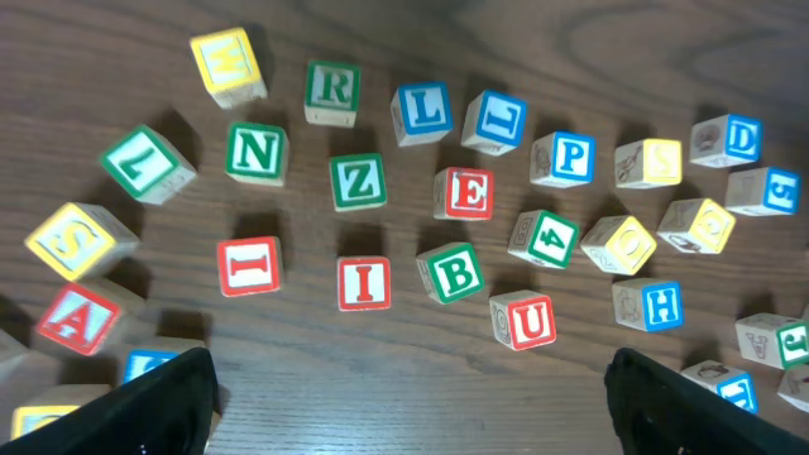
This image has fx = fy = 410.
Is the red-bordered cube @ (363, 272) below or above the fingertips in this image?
The red-bordered cube @ (363, 272) appears above the fingertips in the image.
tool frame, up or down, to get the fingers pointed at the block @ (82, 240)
Go down.
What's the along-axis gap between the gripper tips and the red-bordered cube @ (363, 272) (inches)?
Around 5.2 in to go.
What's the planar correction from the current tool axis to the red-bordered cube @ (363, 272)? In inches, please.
Move 1.0 in left and 2.2 in down.
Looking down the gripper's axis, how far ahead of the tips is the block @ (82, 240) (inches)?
Around 4.5 in to go.
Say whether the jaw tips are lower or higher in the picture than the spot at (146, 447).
In the picture, the jaw tips appear higher than the spot at (146, 447).
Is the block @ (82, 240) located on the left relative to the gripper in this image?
yep
